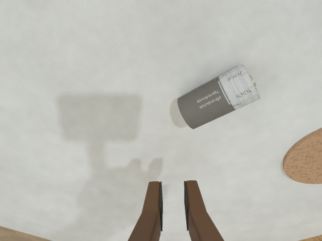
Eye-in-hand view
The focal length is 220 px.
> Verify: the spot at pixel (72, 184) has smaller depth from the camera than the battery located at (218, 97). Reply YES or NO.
NO
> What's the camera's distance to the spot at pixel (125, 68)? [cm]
Somewhere near 15.4 cm.
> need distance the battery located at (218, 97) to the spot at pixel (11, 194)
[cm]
28.0 cm
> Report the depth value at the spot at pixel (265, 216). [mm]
305 mm or so.
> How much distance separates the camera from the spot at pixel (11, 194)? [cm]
About 27.2 cm.
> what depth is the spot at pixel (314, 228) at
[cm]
Approximately 33.1 cm.
